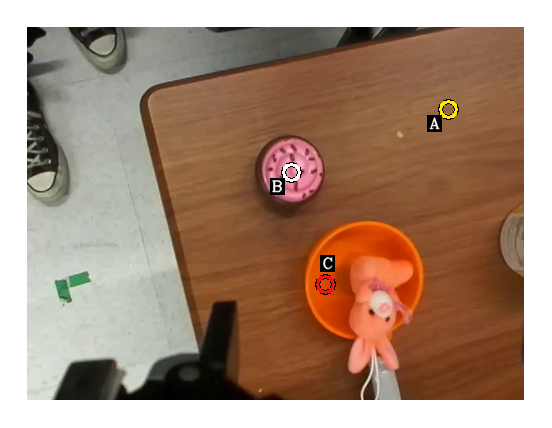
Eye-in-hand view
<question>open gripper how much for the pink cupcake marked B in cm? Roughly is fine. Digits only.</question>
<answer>5</answer>
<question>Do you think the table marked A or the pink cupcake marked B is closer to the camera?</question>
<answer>pink cupcake</answer>
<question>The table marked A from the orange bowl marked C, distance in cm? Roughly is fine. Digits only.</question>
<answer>17</answer>
